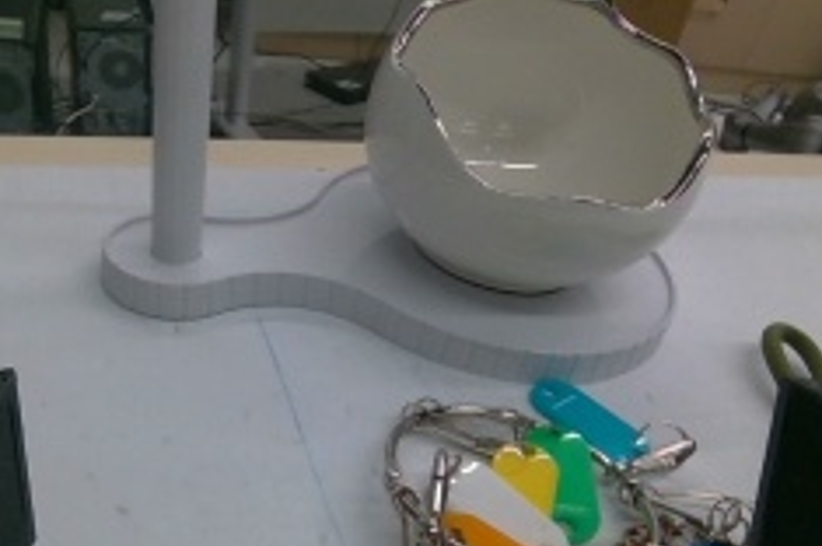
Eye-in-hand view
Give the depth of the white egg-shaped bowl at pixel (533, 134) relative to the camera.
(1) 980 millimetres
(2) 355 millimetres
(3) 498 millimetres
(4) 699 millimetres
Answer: 2
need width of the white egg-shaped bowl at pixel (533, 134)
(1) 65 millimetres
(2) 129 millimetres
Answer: 2
